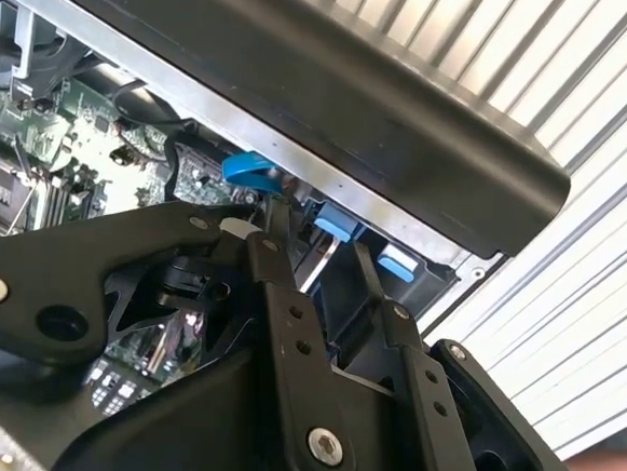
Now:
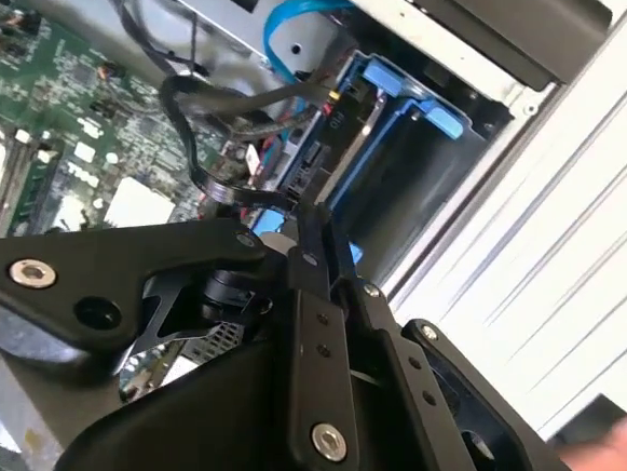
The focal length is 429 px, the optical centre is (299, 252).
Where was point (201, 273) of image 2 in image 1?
on the gripper
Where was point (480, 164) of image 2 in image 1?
[431, 311]
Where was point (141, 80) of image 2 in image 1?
[155, 130]
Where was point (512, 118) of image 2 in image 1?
[458, 279]
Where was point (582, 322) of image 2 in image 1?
[602, 365]
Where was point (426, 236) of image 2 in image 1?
hidden
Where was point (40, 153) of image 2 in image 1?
[72, 197]
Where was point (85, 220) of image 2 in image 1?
hidden
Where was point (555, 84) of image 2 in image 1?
[502, 255]
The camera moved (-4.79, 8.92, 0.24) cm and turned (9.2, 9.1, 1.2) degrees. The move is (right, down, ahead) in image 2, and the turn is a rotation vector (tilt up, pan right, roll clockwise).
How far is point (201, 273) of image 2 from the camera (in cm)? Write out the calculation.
In image 1: it moves with the camera, so can't triangulate
Depth by eye: about 10.2 cm
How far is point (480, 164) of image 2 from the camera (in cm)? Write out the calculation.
In image 1: (431, 311)
Lens distortion: small
Corrected for the turn = (431, 311) rotated by (-9.2, -9.1, -1.2) degrees = (364, 378)
Disparity in y = 378 - 164 = 214 px
Pixels from centre = 378 - 252 = 126 px
Depth = (focal length * move down - pixels from centre * move ahead) / disparity = (429 * 8.92 - 126 * 0.24) / 214 = (3826.68 - 30.24) / 214 = 3796.44 / 214 = 17.7 cm
